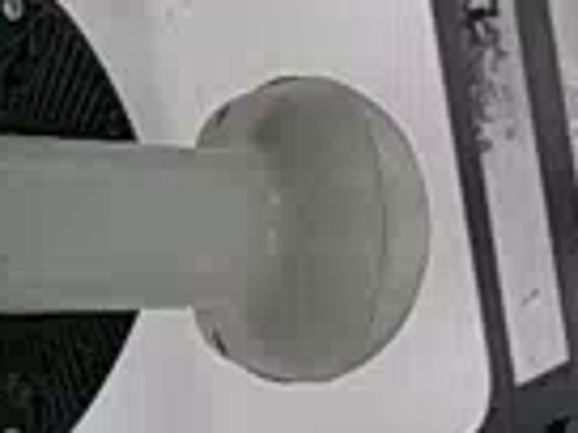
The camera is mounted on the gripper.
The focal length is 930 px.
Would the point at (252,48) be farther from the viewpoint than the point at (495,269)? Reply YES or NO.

NO

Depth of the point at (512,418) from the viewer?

2.29 m

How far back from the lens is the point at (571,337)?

2.70 m

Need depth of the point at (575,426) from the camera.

2.61 m

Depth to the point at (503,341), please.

2.32 m

